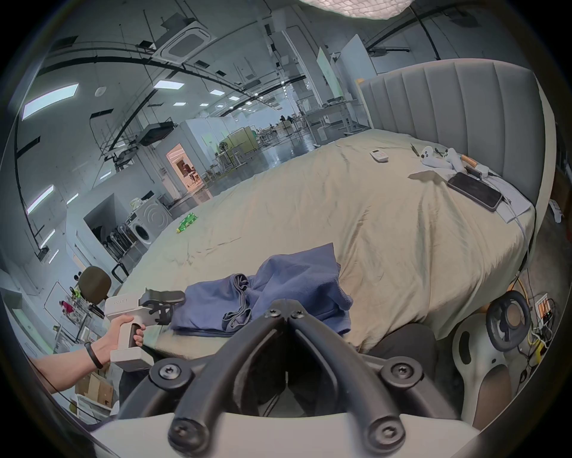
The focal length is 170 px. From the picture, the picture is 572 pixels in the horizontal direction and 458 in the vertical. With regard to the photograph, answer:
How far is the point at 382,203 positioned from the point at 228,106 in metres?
8.27

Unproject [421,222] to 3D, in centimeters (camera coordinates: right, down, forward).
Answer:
(28.3, -1.4, 28.0)

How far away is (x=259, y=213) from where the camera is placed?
0.63 meters

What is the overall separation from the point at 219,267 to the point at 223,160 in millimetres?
6737

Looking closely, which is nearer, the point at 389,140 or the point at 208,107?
the point at 389,140

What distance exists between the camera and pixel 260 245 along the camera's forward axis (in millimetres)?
463

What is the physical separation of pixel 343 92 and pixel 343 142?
121.74 inches

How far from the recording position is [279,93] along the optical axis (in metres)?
5.73

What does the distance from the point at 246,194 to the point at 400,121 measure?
3.052 feet

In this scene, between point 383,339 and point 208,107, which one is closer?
point 383,339

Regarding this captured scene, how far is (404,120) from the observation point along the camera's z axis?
0.59 meters

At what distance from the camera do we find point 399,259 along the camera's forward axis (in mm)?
251

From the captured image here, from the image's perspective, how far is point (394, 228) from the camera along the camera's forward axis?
307mm

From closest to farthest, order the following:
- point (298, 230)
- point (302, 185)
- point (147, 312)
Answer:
point (147, 312) → point (298, 230) → point (302, 185)

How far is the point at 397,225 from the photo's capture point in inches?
12.07

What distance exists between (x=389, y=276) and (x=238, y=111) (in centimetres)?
813.3

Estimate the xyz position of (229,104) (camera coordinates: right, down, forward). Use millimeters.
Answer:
(-2523, -5561, 5926)

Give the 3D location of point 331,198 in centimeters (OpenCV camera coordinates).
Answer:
(13.7, -9.5, 49.9)

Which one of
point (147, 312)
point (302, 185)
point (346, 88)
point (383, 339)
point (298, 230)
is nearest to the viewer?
point (383, 339)

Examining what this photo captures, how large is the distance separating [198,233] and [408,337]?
2.807 ft

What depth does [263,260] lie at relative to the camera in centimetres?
41.0

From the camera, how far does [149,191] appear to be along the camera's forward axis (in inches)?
229.49

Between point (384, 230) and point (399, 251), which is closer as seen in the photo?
point (399, 251)
